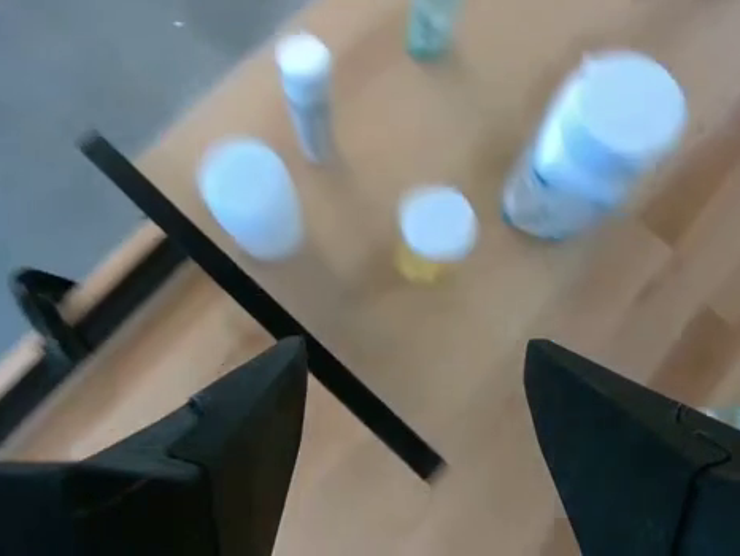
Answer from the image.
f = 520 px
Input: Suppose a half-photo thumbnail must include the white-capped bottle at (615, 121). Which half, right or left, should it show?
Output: right
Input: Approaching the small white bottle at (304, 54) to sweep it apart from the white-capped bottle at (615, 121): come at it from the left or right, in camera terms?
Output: right
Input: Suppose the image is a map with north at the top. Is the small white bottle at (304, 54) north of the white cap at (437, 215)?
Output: yes
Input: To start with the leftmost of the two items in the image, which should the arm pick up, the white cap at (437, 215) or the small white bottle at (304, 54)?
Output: the small white bottle
